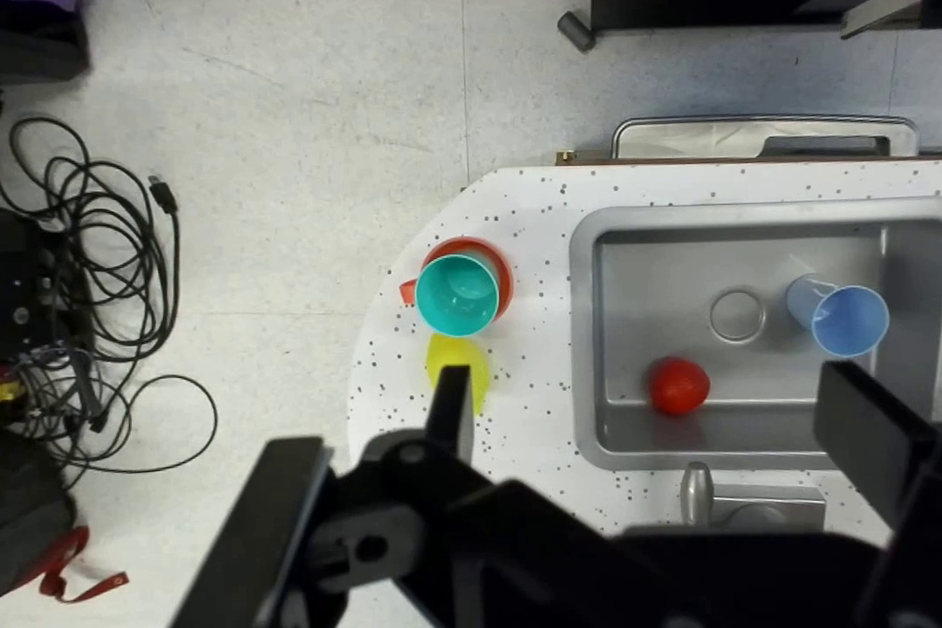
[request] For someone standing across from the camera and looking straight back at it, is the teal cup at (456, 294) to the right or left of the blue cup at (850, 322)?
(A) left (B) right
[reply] (B)
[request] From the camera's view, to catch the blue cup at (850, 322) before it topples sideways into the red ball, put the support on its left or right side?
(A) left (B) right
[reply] (A)
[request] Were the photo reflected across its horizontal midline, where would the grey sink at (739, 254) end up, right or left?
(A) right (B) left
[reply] (A)
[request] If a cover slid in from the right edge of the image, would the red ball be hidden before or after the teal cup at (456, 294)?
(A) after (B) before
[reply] (B)
